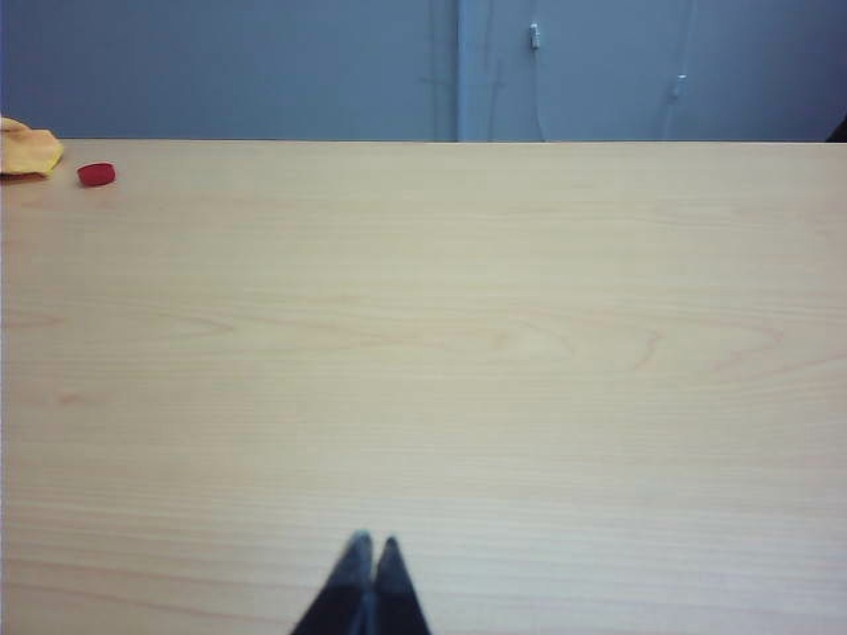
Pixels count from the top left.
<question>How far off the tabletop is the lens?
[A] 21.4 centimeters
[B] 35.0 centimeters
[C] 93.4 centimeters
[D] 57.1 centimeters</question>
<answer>A</answer>
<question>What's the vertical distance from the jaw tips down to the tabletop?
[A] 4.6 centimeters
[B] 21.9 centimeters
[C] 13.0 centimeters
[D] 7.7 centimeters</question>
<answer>C</answer>
